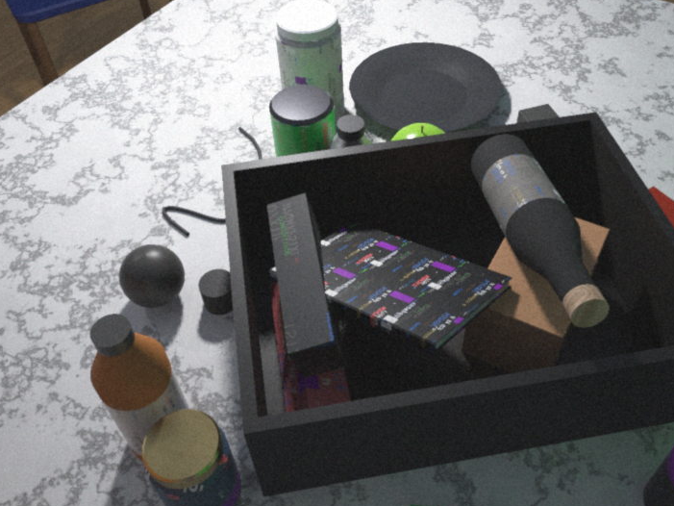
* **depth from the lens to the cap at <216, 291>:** 70.5 cm
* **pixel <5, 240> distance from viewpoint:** 81.0 cm
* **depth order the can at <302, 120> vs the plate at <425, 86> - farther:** the plate
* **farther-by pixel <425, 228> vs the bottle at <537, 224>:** 20.8 cm
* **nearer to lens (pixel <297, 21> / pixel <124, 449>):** pixel <124, 449>
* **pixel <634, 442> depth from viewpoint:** 61.3 cm
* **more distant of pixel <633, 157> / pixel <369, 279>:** pixel <633, 157>
